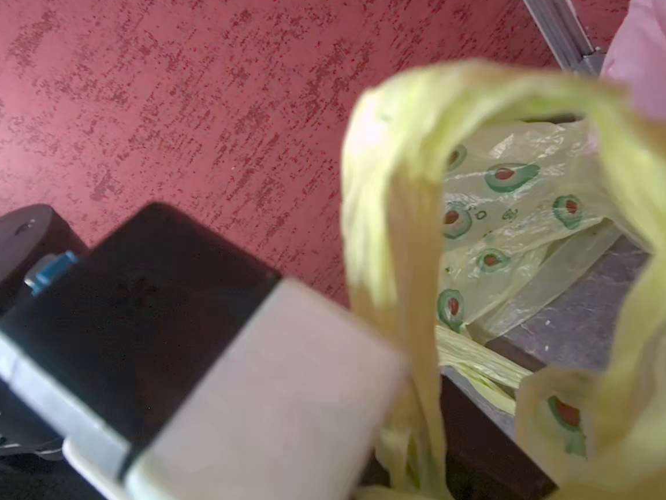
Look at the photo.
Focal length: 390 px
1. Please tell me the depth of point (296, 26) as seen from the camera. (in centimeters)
53.3
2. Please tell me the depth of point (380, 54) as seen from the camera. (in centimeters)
58.5
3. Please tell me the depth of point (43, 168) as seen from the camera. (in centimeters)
48.2
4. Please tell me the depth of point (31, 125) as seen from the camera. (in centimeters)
46.4
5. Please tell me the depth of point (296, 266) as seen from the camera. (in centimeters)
64.1
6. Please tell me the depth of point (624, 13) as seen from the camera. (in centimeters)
58.3
